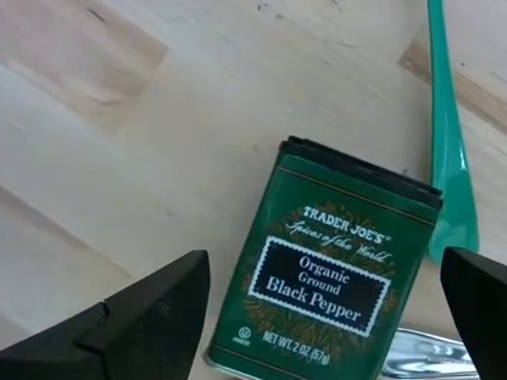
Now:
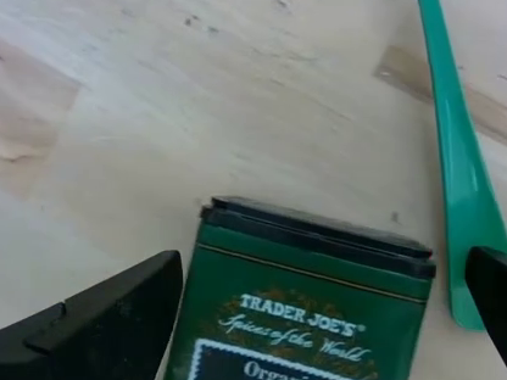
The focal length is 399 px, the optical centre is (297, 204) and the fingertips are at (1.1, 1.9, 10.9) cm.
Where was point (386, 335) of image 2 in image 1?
[405, 244]
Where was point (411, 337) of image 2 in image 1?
[422, 248]
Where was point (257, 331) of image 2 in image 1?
[312, 235]
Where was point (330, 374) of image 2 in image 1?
[361, 270]
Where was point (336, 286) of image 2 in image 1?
[375, 207]
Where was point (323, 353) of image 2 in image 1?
[358, 254]
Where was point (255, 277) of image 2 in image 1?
[316, 194]
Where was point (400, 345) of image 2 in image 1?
[414, 252]
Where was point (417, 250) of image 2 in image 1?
[433, 188]
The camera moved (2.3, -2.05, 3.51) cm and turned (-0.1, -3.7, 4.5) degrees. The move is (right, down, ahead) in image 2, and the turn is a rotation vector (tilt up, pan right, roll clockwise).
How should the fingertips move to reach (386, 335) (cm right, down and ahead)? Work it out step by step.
In image 1: (405, 244)
Lens distortion: small
Without the rotation = (405, 244) rotated by (0.1, 3.7, -4.5) degrees = (436, 234)
Parallax in y = 234 - 335 = -101 px
Pixels from centre = 234 - 204 = 30 px
Depth = (focal length * move down - pixels from centre * move ahead) / parallax = (399 * (-2.05) - 30 * 3.51) / (-101) = (-817.95 - 105.3) / (-101) = -923.25 / (-101) = 9.1 cm
Right of the camera = (x - centre x) * depth / focal length = (386 - 297) * 9.1 / 399 = 2.0 cm
Down from the camera = (y - centre y) * depth / focal length = (335 - 204) * 9.1 / 399 = 3.0 cm
Offset = (right, down, depth) - fingertips = (2.0, 3.0, 9.1) - (1.1, 1.9, 10.9) = (0.9, 1.1, -1.8) cm
Between the fingers? yes
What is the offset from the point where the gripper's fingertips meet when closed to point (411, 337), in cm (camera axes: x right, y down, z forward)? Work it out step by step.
In image 1: (422, 248)
Lens distortion: small
Without the rotation = (422, 248) rotated by (0.1, 3.7, -4.5) degrees = (454, 237)
Parallax in y = 237 - 337 = -100 px
Pixels from centre = 237 - 204 = 33 px
Depth = (focal length * move down - pixels from centre * move ahead) / parallax = (399 * (-2.05) - 33 * 3.51) / (-100) = (-817.95 - 115.83) / (-100) = -933.78 / (-100) = 9.3 cm
Right of the camera = (x - centre x) * depth / focal length = (411 - 297) * 9.3 / 399 = 2.7 cm
Down from the camera = (y - centre y) * depth / focal length = (337 - 204) * 9.3 / 399 = 3.1 cm
Offset = (right, down, depth) - fingertips = (2.7, 3.1, 9.3) - (1.1, 1.9, 10.9) = (1.6, 1.2, -1.6) cm
Between the fingers? yes
